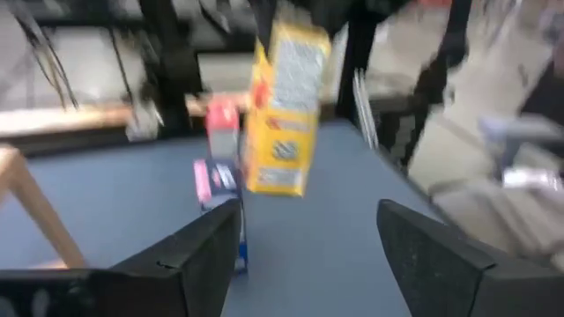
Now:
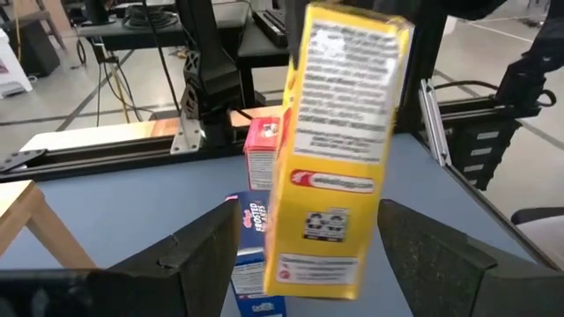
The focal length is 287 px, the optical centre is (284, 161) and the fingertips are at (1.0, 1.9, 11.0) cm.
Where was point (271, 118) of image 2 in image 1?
[228, 102]
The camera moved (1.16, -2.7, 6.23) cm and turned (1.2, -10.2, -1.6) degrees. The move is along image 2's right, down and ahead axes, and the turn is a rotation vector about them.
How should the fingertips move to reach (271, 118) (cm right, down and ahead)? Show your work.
Match in image 1: (228, 102)
Lens distortion: small, but there's too little parallax to triangulate reliably
Estimated depth ≈ 36.5 cm
Right of the camera = (x − centre x) × depth ÷ focal length = (271 − 284) × 36.5 ÷ 287 = -1.7 cm
Down from the camera = (y − centre y) × depth ÷ focal length = (118 − 161) × 36.5 ÷ 287 = -5.5 cm
From the fingertips = (right, down, depth) − fingertips = (-1.7, -5.5, 36.5) − (1.0, 1.9, 11.0) = (-2.7, -7.4, 25.5) cm
Is that point where the fingertips would close? no
